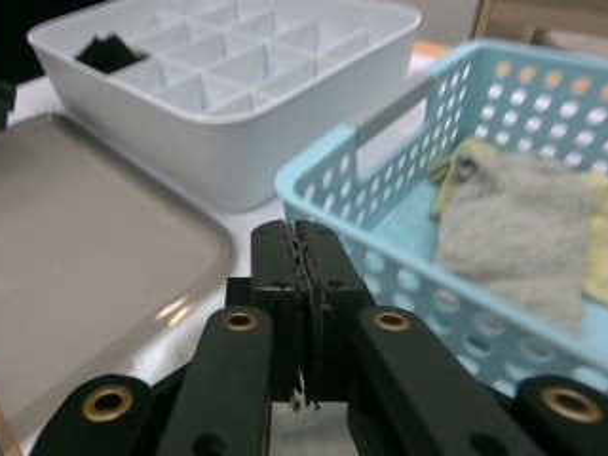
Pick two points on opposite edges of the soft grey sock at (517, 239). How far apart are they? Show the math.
Real size ≈ 7.9 cm
Endpoints: (439, 233), (586, 246)
Size in pixels = √((586 - 439)² + (246 - 233)²) = 148 px
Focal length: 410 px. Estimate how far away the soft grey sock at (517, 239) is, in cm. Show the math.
Depth = focal length × real size / size in pixels = 410 × 7.9 / 148 = 21.9 cm
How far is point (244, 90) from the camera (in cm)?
31.8
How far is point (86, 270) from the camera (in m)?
0.27
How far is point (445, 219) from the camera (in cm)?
24.3
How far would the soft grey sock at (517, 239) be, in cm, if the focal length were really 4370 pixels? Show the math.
Depth = focal length × real size / size in pixels = 4370 × 7.9 / 148 = 233.3 cm
